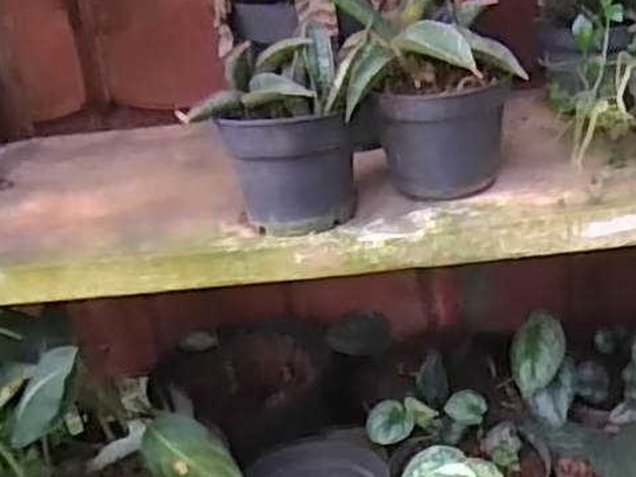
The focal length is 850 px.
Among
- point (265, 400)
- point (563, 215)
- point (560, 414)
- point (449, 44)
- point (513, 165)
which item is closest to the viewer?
point (449, 44)

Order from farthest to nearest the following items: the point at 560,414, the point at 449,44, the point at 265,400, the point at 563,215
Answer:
the point at 265,400
the point at 560,414
the point at 563,215
the point at 449,44

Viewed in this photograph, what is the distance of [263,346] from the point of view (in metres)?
1.20

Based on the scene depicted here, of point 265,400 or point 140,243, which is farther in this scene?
point 265,400

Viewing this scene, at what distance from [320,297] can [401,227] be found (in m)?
0.54

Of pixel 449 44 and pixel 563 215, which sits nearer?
pixel 449 44

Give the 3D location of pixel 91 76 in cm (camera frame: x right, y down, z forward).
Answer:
(-28.8, -21.0, 119.4)

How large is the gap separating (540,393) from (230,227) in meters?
0.41

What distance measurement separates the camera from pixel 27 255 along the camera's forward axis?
741mm

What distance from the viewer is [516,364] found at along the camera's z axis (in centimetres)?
94.0

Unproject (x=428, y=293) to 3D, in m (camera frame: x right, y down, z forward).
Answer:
(0.168, 0.083, 1.280)

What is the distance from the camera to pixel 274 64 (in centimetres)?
66.8

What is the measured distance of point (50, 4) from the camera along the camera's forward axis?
1.17m

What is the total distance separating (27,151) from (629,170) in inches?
26.84

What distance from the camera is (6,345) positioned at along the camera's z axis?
85.4 centimetres

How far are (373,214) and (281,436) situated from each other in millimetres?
534

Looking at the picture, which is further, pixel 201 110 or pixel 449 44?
pixel 201 110

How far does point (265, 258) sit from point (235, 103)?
124 millimetres

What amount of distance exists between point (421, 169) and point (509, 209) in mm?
82

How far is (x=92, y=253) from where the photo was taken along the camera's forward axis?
734mm

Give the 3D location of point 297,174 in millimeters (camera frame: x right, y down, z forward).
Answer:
(-14, -50, 678)

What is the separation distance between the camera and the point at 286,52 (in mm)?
667

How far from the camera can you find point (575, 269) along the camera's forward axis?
1.25 meters
